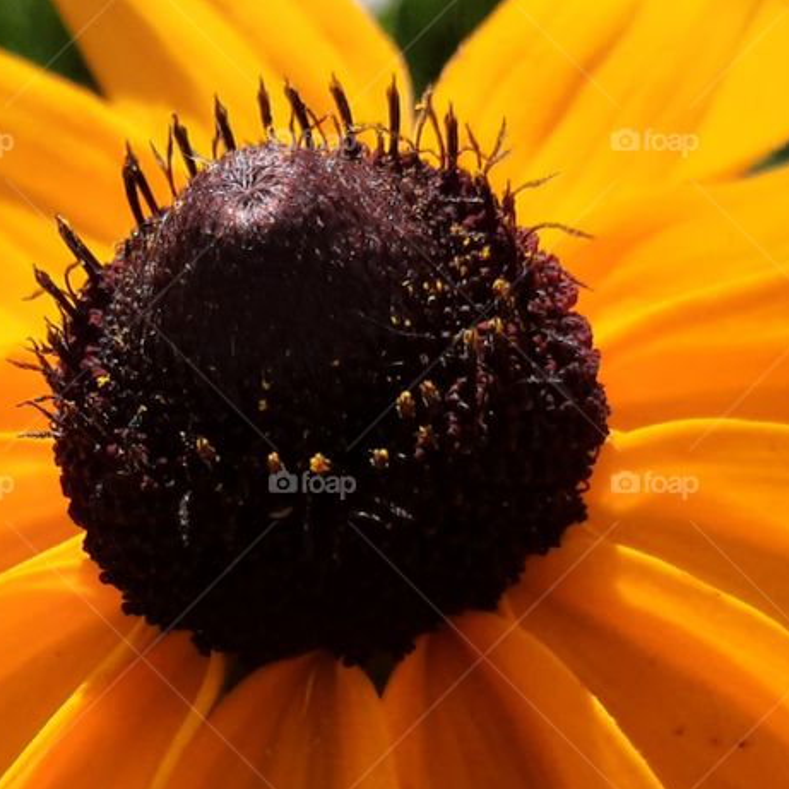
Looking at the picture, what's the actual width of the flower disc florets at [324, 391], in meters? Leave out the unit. 0.02
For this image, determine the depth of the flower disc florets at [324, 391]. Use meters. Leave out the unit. 0.09
